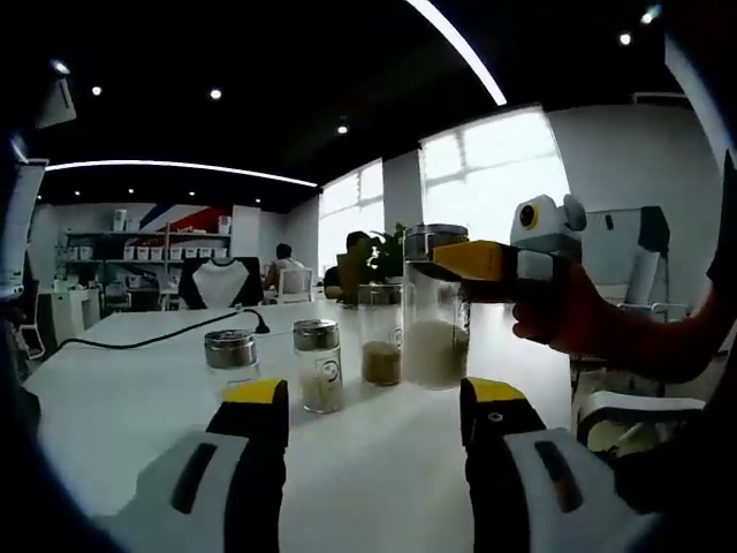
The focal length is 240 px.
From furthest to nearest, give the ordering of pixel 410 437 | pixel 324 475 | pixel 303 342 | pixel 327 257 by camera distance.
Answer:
1. pixel 327 257
2. pixel 303 342
3. pixel 410 437
4. pixel 324 475

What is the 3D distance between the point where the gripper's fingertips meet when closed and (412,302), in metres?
0.061

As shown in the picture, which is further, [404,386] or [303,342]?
[404,386]

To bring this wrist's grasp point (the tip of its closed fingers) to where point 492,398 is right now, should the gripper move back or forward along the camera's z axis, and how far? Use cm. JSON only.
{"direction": "back", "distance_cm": 4.4}

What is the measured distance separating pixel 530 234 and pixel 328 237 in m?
4.166

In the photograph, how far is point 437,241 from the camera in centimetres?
16.2

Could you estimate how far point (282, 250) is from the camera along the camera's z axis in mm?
2801

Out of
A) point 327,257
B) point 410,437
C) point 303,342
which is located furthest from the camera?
point 327,257

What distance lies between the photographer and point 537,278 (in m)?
0.143

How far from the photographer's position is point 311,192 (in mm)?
4535

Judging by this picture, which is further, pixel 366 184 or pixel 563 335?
pixel 366 184

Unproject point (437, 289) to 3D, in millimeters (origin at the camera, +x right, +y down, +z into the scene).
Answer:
(41, 10, 161)

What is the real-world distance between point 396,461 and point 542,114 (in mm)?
3012

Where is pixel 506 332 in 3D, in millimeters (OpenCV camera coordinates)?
(291, 128, 480)

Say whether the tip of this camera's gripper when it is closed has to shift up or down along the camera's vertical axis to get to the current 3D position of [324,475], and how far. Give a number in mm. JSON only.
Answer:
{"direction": "down", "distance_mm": 81}

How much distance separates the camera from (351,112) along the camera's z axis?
2.513 metres

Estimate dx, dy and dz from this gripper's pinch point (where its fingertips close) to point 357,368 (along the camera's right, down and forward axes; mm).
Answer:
(-25, 82, 206)

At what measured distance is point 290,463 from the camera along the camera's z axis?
12.5cm

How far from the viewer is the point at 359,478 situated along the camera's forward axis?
11.6cm

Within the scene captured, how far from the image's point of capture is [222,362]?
14.0 cm

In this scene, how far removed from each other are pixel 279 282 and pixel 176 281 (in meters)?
2.637

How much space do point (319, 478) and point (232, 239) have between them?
5202 millimetres

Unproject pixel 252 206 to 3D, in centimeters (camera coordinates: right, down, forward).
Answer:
(-273.5, -151.5, 470.7)

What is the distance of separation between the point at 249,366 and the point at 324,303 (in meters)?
1.076

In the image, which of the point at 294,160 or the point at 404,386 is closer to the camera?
the point at 404,386

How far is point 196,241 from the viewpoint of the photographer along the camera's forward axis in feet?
12.399

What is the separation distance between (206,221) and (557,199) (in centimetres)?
568.5
